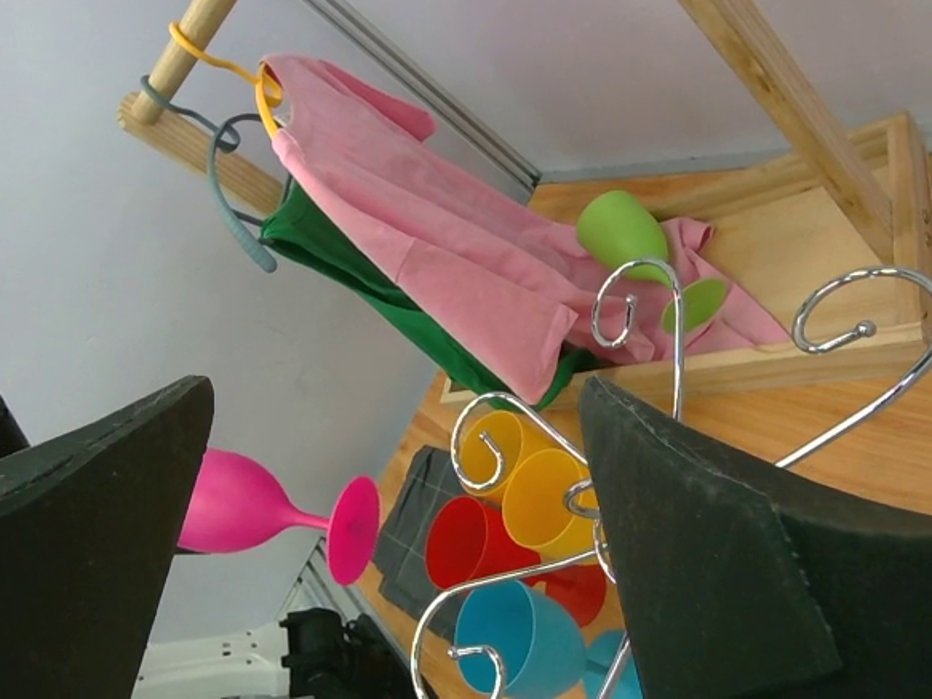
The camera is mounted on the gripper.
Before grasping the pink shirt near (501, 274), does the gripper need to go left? no
